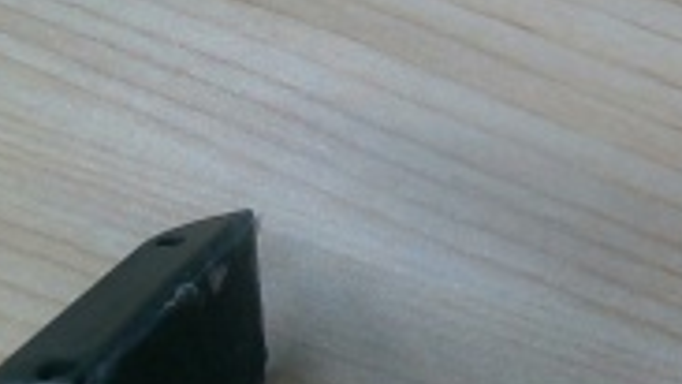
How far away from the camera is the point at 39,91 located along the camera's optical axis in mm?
135

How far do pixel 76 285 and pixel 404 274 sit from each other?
44 mm

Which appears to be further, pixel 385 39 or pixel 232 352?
pixel 385 39

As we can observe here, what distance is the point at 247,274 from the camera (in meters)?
0.090

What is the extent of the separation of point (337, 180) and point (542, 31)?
41 millimetres

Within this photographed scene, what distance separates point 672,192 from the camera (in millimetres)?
110

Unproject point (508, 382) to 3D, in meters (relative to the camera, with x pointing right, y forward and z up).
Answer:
(0.021, 0.101, -0.024)

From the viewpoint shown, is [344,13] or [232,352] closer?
[232,352]

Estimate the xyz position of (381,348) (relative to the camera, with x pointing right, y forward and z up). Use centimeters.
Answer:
(0.6, 10.6, -2.0)

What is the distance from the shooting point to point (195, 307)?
0.257 feet

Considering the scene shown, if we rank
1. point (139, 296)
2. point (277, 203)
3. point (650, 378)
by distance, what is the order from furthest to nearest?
point (277, 203)
point (650, 378)
point (139, 296)

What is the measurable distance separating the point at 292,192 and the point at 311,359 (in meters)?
0.025

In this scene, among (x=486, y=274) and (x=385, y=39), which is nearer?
(x=486, y=274)

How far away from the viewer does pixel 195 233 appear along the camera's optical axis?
88mm

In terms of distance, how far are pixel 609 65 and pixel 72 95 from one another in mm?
83

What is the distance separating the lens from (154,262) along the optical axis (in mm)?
82

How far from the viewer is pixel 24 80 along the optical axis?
137 mm

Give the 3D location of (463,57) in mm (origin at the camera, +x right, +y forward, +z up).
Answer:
(20, 127, 21)

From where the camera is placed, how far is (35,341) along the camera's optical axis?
69mm

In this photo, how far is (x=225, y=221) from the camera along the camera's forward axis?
0.091m

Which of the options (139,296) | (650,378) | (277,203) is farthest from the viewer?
(277,203)

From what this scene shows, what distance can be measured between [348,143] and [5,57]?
5.7cm

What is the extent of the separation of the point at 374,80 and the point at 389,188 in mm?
19
